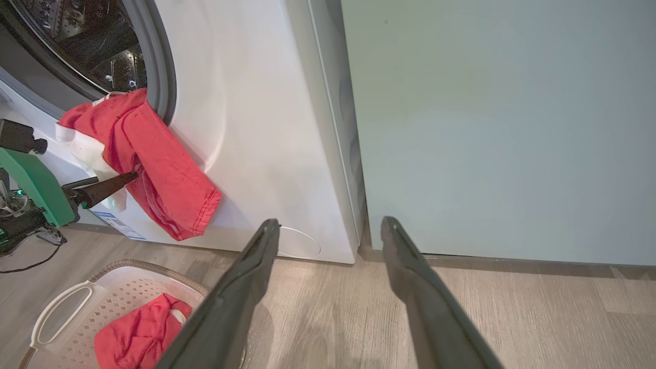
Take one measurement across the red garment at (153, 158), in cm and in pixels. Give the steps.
Real span: about 23.0 cm
Edge pixels: (99, 103), (210, 217)
Apparent span = sqrt((210 - 99)^2 + (217 - 103)^2) = 159 px
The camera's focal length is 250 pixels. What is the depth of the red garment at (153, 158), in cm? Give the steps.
Depth = focal length * real span / apparent span = 250 * 23.0 / 159 = 36.2 cm
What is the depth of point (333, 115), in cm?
25.6
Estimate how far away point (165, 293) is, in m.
0.454
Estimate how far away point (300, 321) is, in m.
0.440
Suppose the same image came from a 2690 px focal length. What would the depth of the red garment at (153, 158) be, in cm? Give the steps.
Depth = focal length * real span / apparent span = 2690 * 23.0 / 159 = 389.1 cm
